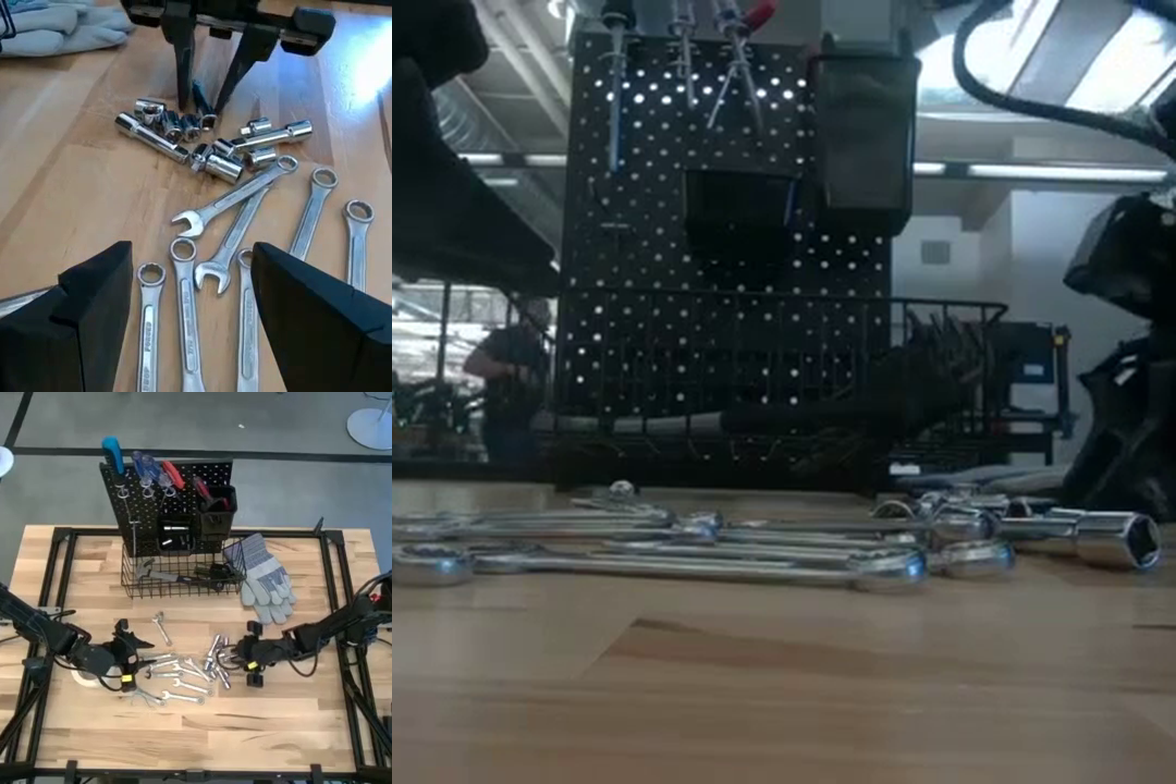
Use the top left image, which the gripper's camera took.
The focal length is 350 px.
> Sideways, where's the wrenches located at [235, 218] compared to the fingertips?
It's 4.9 cm to the right.
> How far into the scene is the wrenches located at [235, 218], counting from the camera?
I'd estimate 24.9 cm.
